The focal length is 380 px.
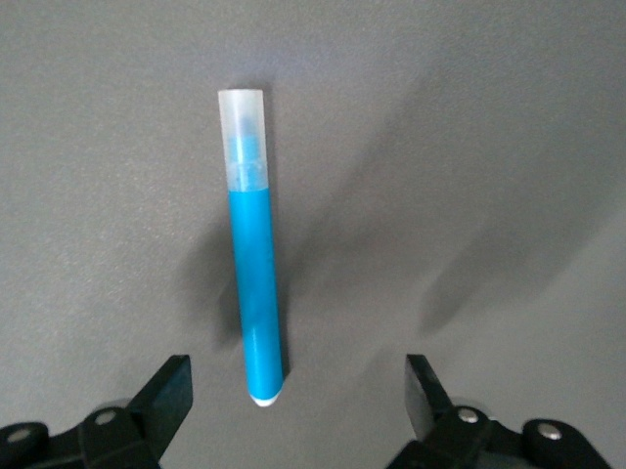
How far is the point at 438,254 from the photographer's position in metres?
0.163

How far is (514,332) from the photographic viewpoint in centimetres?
18.0

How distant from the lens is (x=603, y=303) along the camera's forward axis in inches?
7.07

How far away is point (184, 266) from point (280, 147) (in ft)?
0.204

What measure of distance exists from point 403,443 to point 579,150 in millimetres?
162

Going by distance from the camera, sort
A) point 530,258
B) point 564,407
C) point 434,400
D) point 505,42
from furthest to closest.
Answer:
point 564,407 > point 530,258 > point 505,42 > point 434,400

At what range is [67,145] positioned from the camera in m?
0.136

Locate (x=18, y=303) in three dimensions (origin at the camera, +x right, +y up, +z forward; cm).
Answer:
(-12.2, -2.8, 15.3)

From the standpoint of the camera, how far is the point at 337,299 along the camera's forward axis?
16.6 centimetres

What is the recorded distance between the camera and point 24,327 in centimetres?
15.7

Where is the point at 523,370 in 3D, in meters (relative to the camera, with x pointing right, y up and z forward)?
(0.104, -0.068, 0.188)

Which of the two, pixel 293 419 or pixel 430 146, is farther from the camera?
pixel 293 419

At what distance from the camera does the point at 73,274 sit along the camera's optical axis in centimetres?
15.1

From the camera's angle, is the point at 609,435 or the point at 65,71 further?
the point at 609,435

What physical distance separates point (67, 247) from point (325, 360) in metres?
0.118

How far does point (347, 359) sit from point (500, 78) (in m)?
0.134

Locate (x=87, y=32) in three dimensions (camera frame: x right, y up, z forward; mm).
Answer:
(-77, 68, 126)

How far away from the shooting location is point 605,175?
0.522 feet

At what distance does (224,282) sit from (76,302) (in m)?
0.061

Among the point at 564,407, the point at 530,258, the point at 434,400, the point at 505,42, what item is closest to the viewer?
the point at 434,400

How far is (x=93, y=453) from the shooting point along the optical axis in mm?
88

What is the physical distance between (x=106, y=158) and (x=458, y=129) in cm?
13.4
